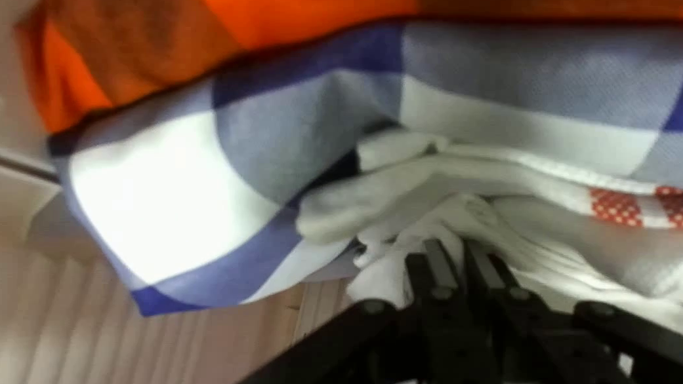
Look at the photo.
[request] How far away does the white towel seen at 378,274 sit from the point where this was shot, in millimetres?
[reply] 155 mm
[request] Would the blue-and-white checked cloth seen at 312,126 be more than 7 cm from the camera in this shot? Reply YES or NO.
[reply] YES
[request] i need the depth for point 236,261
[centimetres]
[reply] 13.5 cm
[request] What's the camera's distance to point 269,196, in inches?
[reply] 4.6 in
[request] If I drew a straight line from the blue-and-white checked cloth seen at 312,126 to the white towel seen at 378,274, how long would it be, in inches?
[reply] 2.8 in
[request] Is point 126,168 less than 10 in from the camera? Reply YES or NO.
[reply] YES
